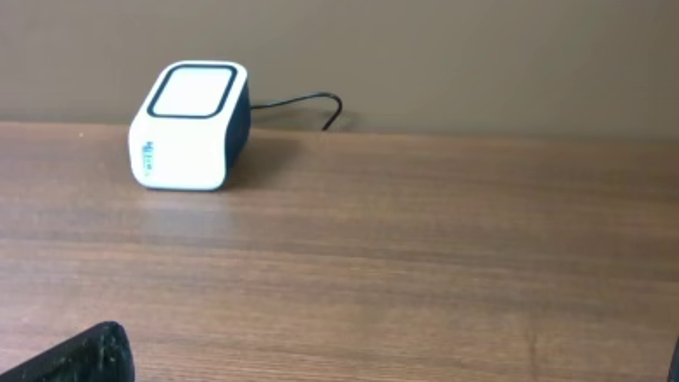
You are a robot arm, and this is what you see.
Find the distance between the scanner at [190, 125] and the camera. A rough figure will do. Answer: 20 inches
depth from camera for the point at [273, 261]
A rough figure will do. Answer: 17 inches
Judging from the image, how far is the scanner at [190, 125] from the point at [235, 344]? A rough figure will do. Answer: 9 inches
How far away from the viewer does the point at [59, 341] sit? A rough figure will do. Answer: 15 inches
hey which is further back, the point at [235, 344] or the point at [294, 0] Answer: the point at [294, 0]
From this vantage point, how far off is the point at [621, 66]? A rough figure will do. Answer: 22 inches
Let me check the distance from the point at [59, 341] to the point at [294, 0]. A rough figure will do. Answer: 15 inches
